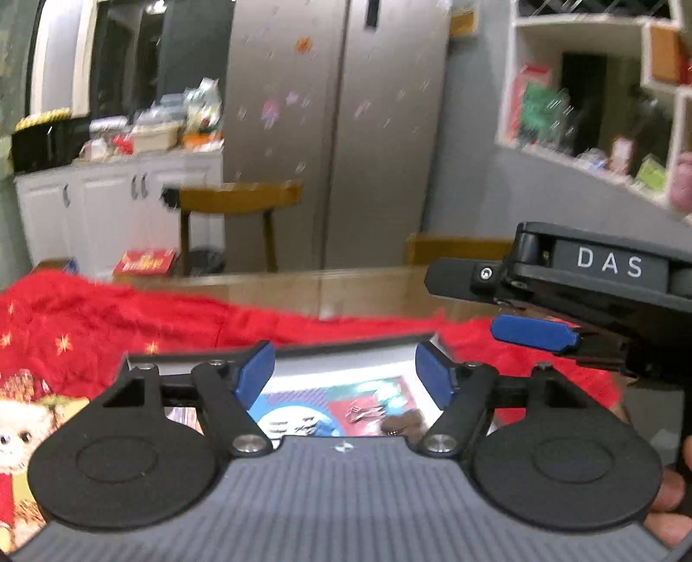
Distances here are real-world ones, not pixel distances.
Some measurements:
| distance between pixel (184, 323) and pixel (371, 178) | 45.2 in. |
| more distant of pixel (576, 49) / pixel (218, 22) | Pixel (218, 22). |
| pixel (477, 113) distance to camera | 45.8 in. |
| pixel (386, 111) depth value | 48.5 in. |
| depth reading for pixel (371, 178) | 53.3 in. |
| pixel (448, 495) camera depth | 1.7 in. |
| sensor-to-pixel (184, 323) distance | 13.6 in. |
